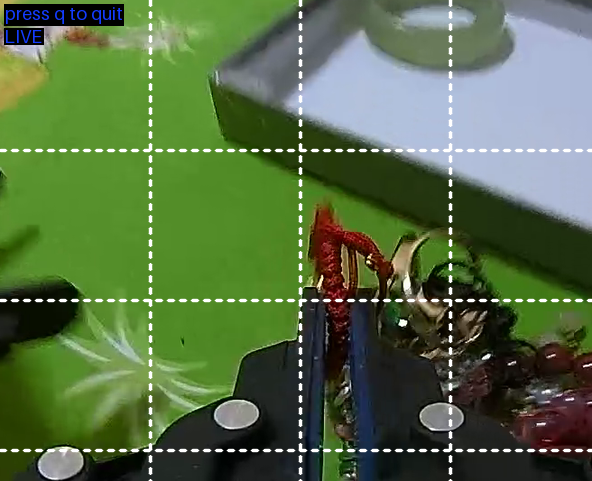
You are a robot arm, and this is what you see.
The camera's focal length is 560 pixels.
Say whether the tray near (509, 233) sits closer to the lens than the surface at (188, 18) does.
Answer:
Yes
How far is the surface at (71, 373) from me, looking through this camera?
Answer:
17.8 cm
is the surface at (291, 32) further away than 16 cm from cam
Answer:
Yes
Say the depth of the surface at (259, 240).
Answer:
20.7 cm
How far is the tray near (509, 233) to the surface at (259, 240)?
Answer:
9.0 cm
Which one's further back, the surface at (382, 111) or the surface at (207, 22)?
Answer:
The surface at (207, 22)
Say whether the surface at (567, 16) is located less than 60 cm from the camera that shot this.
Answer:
Yes
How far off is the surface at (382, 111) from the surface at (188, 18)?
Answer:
14.8 cm
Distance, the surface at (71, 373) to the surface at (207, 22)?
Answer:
22.0 cm
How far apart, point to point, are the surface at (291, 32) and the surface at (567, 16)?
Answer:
15.6 cm
